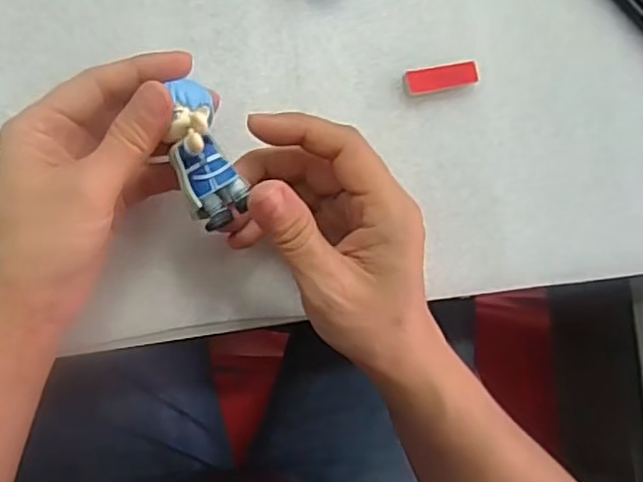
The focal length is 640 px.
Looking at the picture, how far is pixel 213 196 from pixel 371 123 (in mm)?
108

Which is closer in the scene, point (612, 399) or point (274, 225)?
point (274, 225)

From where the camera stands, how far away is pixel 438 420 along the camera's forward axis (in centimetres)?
29.3

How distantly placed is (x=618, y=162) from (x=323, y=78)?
168mm

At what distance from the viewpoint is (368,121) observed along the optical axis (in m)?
0.33

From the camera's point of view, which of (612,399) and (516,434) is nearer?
(516,434)

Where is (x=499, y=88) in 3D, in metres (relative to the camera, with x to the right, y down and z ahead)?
(0.088, -0.078, 0.353)

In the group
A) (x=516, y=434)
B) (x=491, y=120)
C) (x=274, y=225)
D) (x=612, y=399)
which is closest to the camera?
(x=274, y=225)

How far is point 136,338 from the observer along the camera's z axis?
0.961 ft

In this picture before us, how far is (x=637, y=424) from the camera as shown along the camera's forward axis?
554mm

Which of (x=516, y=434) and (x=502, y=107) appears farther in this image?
(x=502, y=107)

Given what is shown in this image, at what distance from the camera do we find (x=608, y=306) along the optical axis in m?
0.57

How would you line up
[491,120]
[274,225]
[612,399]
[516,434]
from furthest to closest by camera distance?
[612,399] > [491,120] > [516,434] > [274,225]

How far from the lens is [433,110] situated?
1.125ft

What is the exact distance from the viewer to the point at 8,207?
226 mm

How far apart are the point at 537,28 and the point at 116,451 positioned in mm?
386

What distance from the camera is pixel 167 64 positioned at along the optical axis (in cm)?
25.9

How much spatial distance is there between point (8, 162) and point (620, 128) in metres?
0.32

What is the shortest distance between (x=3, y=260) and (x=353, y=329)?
141mm

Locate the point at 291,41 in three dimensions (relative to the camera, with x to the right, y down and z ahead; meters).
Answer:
(-0.018, -0.100, 0.325)

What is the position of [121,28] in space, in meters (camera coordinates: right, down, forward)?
(-0.099, -0.103, 0.300)

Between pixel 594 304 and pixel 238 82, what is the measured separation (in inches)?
15.83

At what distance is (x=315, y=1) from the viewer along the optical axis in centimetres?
33.0
